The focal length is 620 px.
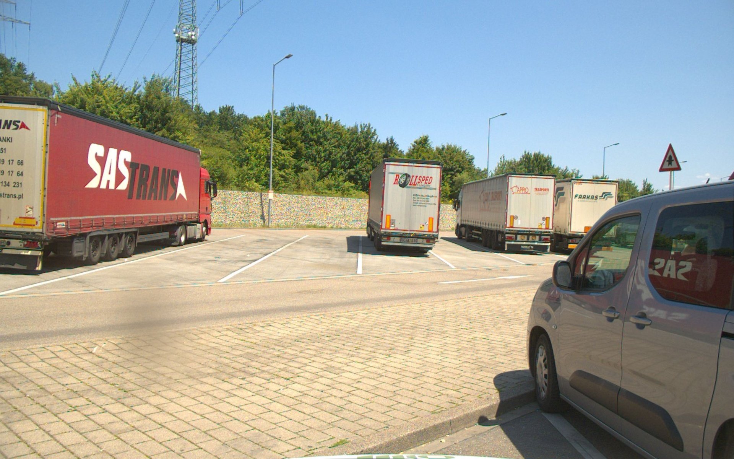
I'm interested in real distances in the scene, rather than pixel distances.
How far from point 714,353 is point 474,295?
359 inches

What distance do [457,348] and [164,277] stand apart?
10.7 metres

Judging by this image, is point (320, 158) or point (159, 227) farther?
point (320, 158)

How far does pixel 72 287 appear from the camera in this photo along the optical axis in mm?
13474

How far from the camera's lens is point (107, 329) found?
26.9ft

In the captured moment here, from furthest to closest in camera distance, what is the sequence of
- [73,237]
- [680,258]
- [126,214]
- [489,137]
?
[489,137] → [126,214] → [73,237] → [680,258]

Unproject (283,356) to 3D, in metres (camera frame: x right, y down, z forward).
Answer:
(-0.95, 1.32, 6.55)

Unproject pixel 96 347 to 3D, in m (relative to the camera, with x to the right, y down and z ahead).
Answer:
(-2.89, 1.21, 6.44)

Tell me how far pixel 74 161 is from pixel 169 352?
11321mm

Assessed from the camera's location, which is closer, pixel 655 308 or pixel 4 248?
pixel 655 308

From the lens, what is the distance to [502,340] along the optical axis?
7.65 meters

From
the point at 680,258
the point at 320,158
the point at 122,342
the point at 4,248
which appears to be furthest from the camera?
the point at 320,158

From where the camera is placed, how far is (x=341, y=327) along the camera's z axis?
324 inches

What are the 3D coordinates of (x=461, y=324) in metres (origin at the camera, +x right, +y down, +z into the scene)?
(1.26, 1.33, 8.79)

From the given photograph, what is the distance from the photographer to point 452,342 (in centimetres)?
751

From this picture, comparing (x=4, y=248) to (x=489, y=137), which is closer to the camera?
(x=4, y=248)

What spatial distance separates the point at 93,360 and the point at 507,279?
13367mm

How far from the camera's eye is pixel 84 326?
28.0 ft

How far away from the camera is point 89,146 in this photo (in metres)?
16.7

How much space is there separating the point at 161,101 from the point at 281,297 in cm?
3578

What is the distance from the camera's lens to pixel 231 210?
152ft

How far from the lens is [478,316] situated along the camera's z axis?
9566 mm

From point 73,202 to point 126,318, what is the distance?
808 cm
